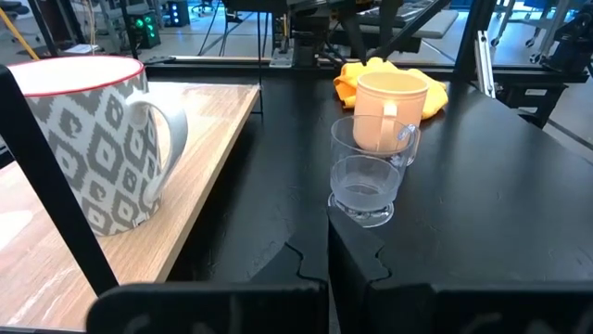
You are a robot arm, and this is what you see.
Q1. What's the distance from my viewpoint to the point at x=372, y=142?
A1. Roughly 29.1 centimeters from the viewpoint.

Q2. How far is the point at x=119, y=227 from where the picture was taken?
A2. 20.5 centimeters from the camera.

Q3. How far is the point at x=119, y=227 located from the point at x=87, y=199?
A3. Roughly 3.1 centimeters.

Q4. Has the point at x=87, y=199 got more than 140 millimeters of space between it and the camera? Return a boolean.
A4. true

